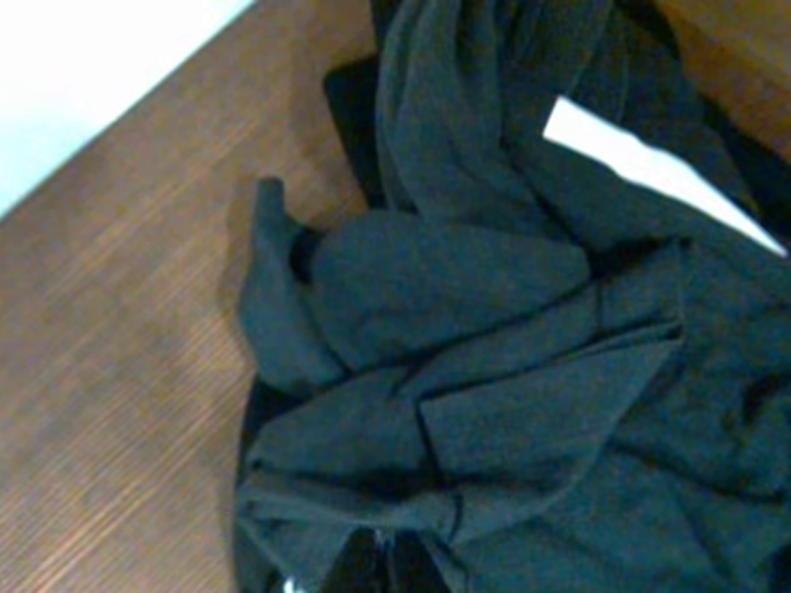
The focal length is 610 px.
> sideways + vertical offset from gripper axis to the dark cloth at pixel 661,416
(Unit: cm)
right by 8.5 centimetres, down by 2.8 centimetres
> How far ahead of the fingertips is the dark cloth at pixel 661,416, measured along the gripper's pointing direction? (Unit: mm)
89 millimetres
